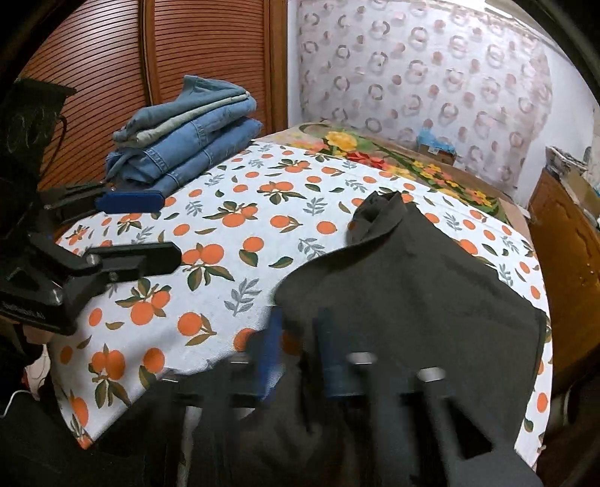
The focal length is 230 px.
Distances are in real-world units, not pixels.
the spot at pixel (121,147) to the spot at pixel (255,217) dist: 0.208 metres
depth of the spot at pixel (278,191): 0.243 metres
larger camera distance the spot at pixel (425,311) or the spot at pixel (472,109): the spot at pixel (472,109)
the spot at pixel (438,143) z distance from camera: 1.380 metres
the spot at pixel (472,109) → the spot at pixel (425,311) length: 1.961 metres
